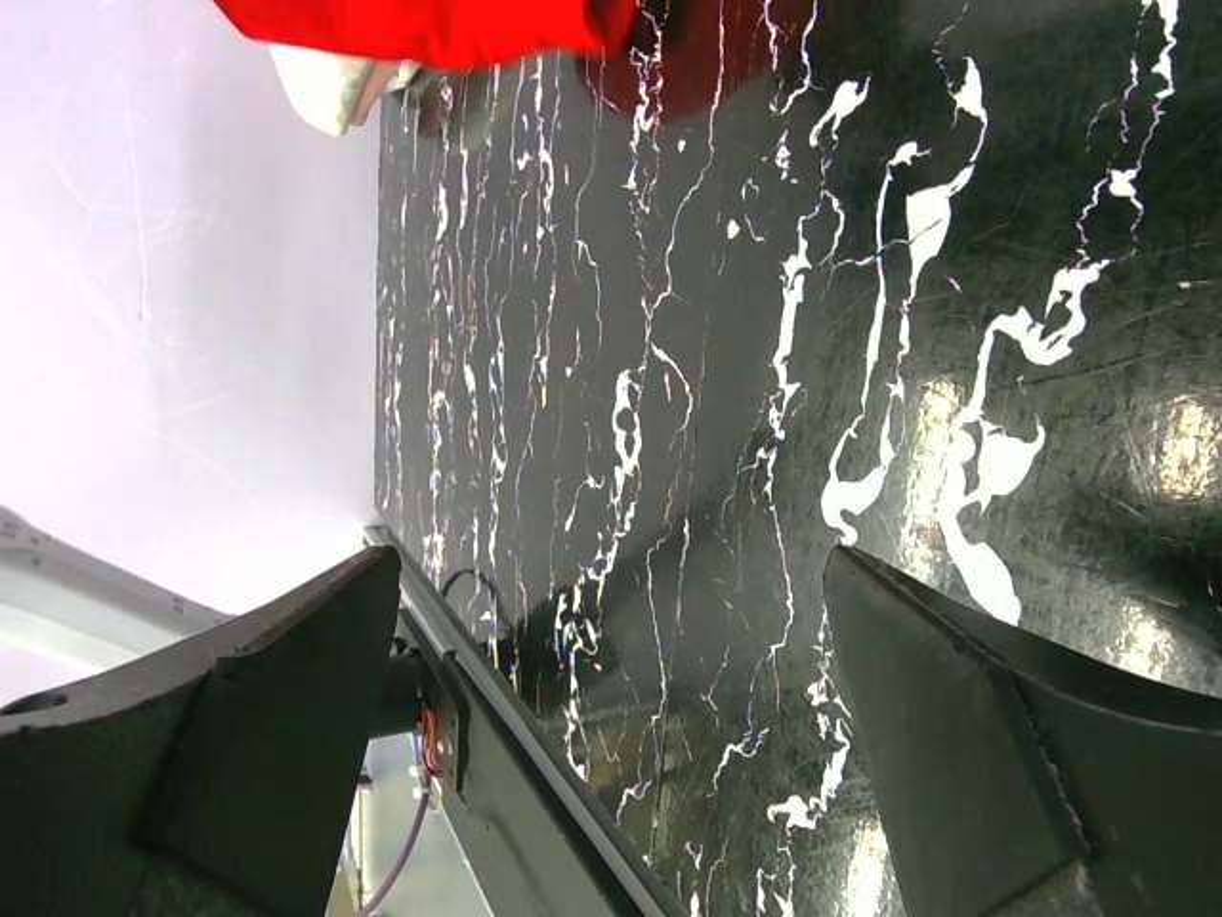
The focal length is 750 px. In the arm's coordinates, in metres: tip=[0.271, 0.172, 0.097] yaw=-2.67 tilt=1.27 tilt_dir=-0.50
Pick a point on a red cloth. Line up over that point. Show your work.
Red cloth: at (434, 33)
Going straight down, the gripper lands at: (911, 546)
Offset right in the image ≈ -0.207 m
Offset up in the image ≈ 0.232 m
Image right, in the arm's axes = (cos(yaw), sin(yaw)) = (cos(-2.67), sin(-2.67)) = (-0.891, -0.454)
Image up, in the arm's axes = (-sin(yaw), cos(yaw)) = (0.454, -0.891)
Move = offset right × image right + offset up × image up = -0.207 × (-0.891, -0.454) + 0.232 × (0.454, -0.891) = (0.290, -0.113) m
Target = tip + move = (0.271, 0.172) + (0.290, -0.113) = (0.561, 0.059) m
Distance to move = √(0.290² + (-0.113)²) = 0.311 m
Lined up already (within 0.02 m)? 0.311 ≥ 0.02, so no
